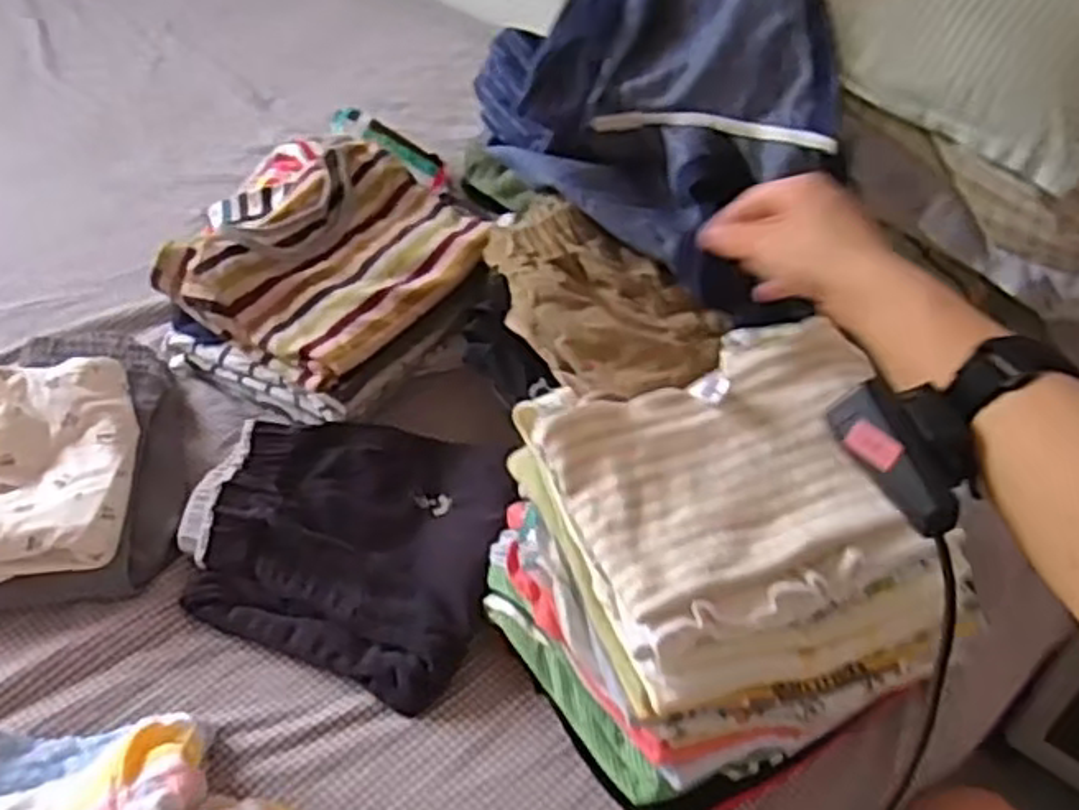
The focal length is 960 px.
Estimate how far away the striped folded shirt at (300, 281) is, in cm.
80.3
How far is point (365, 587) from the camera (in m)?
0.666
